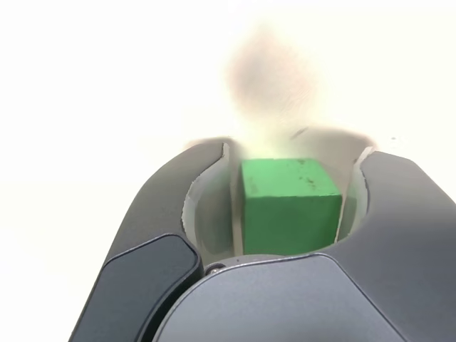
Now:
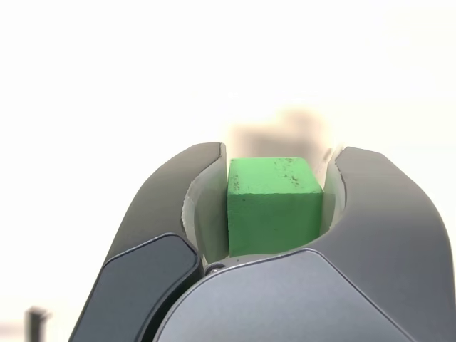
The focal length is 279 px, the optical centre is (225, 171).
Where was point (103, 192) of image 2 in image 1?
out of view
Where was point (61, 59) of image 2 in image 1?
out of view
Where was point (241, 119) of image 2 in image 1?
hidden
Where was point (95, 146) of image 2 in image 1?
out of view
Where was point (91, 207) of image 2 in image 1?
out of view
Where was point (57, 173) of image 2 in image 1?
out of view
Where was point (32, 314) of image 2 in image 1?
out of view
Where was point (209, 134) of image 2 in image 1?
hidden
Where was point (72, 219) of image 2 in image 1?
out of view
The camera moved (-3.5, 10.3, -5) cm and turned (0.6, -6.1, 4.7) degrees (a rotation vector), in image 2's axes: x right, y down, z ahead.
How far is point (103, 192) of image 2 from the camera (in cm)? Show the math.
Same point in image 1: out of view, so can't triangulate
Estimated depth ≈ 26.4 cm
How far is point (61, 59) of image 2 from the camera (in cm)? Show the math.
Same point in image 1: out of view, so can't triangulate
Estimated depth ≈ 21.8 cm
